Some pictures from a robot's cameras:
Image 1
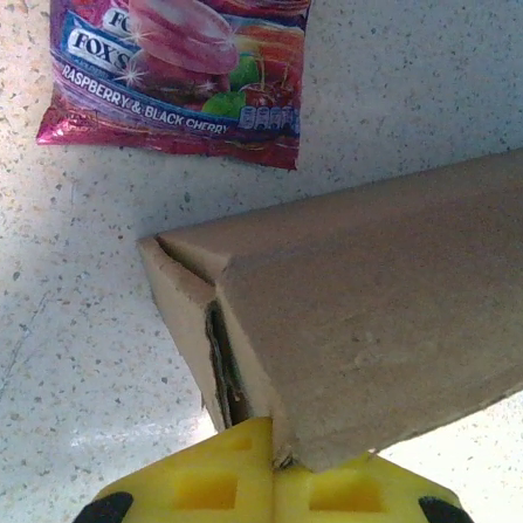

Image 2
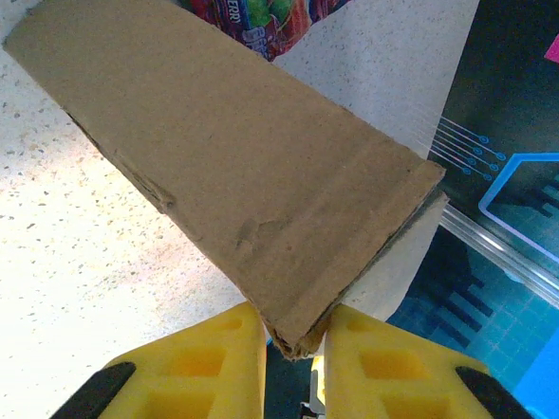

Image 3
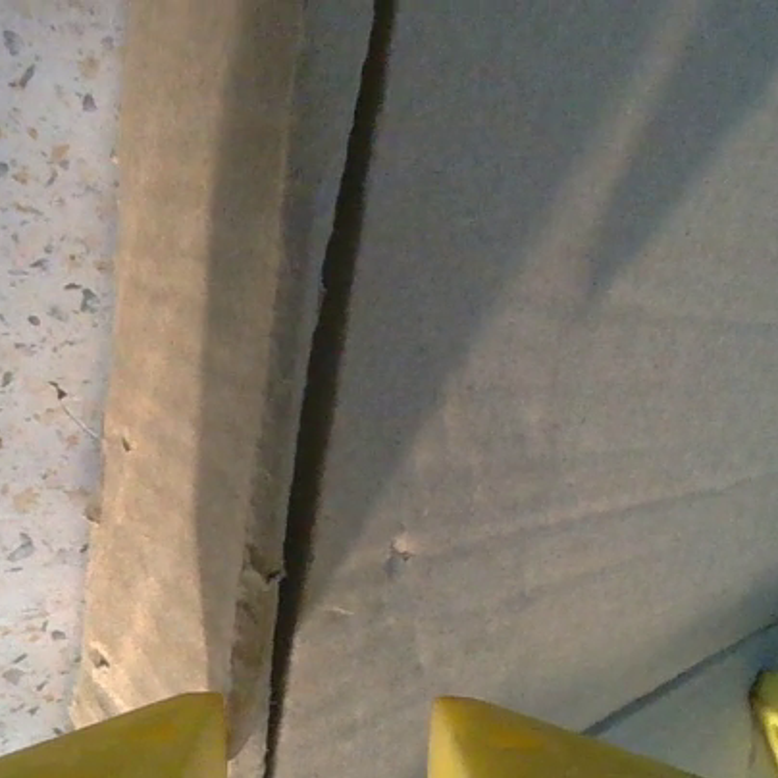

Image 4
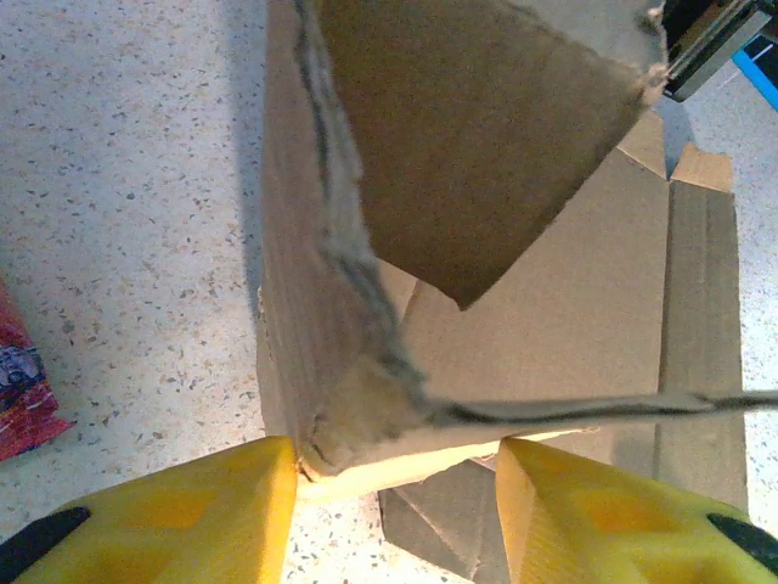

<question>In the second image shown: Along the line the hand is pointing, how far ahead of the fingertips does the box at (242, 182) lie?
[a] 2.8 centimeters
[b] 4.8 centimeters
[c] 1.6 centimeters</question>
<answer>c</answer>
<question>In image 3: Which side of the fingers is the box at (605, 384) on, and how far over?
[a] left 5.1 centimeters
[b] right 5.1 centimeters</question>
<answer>b</answer>
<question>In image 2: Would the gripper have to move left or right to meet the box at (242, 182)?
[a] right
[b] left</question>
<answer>b</answer>
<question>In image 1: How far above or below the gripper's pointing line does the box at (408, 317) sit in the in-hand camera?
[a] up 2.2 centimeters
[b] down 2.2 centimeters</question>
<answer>a</answer>
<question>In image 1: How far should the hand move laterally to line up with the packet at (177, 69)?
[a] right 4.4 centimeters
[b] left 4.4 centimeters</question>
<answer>b</answer>
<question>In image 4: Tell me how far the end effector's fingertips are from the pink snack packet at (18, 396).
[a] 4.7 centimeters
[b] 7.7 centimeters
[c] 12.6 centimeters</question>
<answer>c</answer>
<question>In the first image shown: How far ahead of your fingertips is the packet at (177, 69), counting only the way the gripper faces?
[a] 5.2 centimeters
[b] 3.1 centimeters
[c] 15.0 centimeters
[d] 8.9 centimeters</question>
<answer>c</answer>
